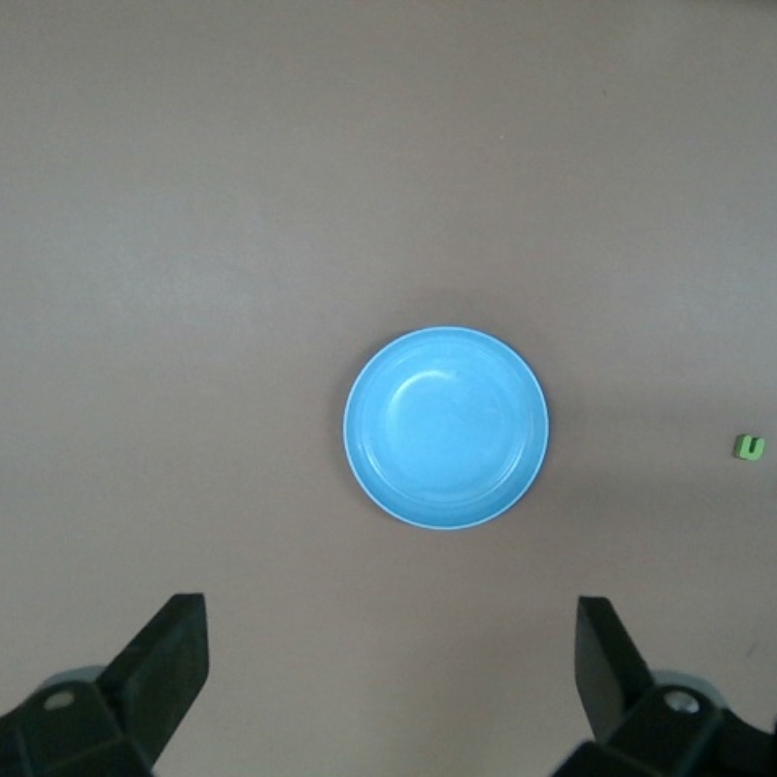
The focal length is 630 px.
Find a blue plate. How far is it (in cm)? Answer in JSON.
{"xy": [445, 421], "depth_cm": 63.2}
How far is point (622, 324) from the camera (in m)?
0.636
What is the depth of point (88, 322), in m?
0.613
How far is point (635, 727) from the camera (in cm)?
10.0
